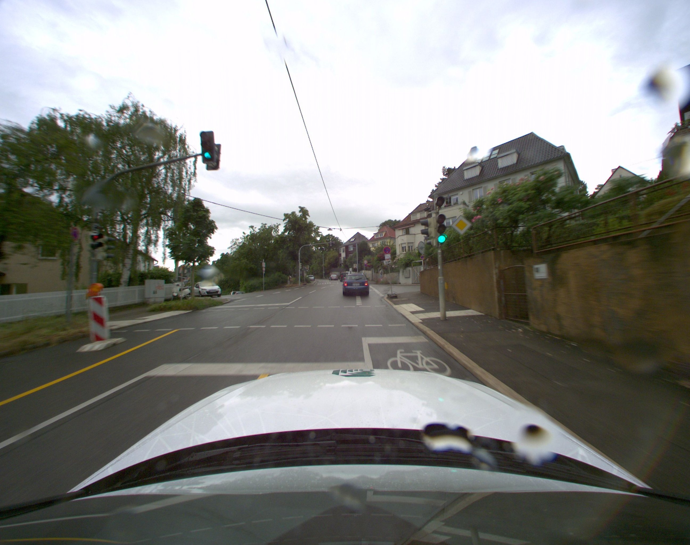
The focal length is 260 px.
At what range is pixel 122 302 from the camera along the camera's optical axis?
13.6 meters

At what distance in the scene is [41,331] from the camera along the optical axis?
6.53m

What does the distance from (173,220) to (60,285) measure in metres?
12.1

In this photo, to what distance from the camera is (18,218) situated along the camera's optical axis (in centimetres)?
562

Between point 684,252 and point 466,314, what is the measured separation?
15.9ft

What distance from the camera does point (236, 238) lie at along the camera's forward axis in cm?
7206

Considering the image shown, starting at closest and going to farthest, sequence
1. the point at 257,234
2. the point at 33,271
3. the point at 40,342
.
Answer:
the point at 40,342, the point at 33,271, the point at 257,234

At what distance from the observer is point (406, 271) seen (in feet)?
98.7

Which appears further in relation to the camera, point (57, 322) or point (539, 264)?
point (57, 322)

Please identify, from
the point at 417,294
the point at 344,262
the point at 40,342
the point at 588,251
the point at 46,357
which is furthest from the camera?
the point at 344,262

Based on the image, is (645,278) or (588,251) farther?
(588,251)

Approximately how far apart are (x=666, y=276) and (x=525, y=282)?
2700mm

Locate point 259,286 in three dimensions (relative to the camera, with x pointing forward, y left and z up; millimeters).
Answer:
(34861, 12166, -2083)

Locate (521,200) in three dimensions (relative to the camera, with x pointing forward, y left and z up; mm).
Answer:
(6719, -4478, 1817)

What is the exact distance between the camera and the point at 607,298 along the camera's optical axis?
413 centimetres

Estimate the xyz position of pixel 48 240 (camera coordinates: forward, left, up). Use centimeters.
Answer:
(639, 747, 75)

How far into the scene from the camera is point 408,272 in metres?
29.8

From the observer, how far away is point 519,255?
23.9 ft

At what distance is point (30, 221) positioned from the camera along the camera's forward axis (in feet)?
19.3

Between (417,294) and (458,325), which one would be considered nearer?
(458,325)

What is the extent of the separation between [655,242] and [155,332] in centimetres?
1058

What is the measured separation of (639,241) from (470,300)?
18.0 feet

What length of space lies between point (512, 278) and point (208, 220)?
47.7 ft
